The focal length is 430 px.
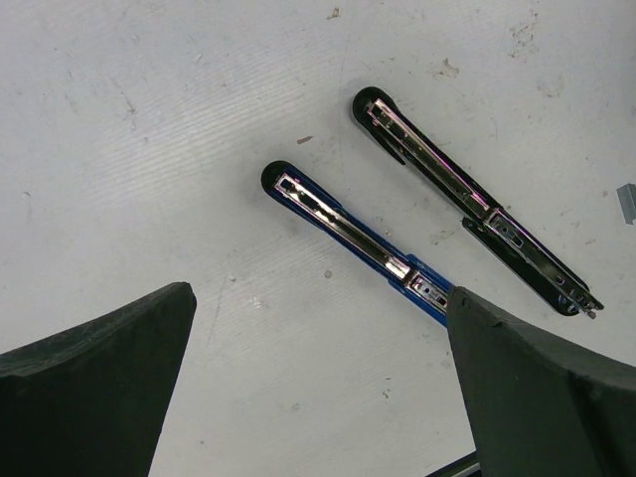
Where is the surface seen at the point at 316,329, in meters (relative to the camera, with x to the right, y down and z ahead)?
(-0.001, 0.078, 0.369)

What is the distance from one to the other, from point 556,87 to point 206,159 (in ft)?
0.947

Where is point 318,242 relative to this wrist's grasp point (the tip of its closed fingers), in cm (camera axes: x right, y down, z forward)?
(0.0, -1.5, 20.2)

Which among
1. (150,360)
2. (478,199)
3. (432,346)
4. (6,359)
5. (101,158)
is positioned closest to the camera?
(6,359)

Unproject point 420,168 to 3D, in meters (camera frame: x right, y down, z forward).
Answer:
(0.079, -0.053, 0.326)

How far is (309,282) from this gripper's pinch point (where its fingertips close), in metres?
0.210

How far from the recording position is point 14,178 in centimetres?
31.0

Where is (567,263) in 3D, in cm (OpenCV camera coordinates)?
(23.2, 2.3, 38.7)

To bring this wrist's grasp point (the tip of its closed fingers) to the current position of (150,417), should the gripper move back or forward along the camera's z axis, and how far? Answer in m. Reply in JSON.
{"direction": "back", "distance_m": 0.032}

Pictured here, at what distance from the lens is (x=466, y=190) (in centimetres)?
33.3

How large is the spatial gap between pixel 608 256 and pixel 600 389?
1.317ft

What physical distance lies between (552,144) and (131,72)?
1.102ft

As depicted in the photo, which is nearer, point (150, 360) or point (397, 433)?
point (150, 360)

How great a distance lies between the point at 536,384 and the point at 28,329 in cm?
37.1

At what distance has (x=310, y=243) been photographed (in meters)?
0.351

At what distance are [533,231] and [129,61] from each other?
0.350m

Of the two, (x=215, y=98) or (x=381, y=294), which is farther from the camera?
(x=381, y=294)

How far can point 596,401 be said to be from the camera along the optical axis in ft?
0.205

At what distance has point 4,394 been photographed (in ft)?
0.216

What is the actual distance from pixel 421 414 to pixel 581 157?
0.904ft

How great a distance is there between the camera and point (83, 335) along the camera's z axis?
9.6 cm

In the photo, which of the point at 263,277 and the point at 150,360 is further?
the point at 263,277

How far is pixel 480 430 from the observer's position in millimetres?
117

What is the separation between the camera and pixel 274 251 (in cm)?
34.8

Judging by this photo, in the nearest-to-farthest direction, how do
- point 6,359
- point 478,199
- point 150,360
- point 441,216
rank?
point 6,359 → point 150,360 → point 478,199 → point 441,216

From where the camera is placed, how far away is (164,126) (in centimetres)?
31.6

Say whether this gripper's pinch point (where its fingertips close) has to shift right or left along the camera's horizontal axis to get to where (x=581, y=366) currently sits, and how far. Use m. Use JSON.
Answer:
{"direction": "right", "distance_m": 0.048}
